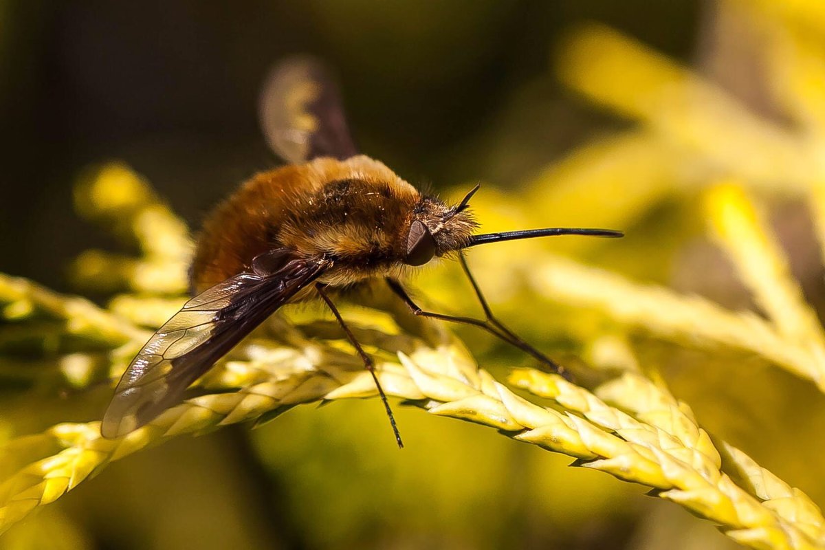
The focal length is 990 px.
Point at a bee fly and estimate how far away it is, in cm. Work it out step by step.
Pixel: (302, 247)
Edges: (100, 429), (476, 190)
Apparent size = sqrt((476 - 100)^2 + (429 - 190)^2) = 446 px
Real size ≈ 1.8 cm
Depth = focal length * real size / apparent size = 990 * 1.8 / 446 = 4.0 cm
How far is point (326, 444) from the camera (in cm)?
4.6
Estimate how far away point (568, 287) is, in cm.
4.6
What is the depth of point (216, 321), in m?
0.037
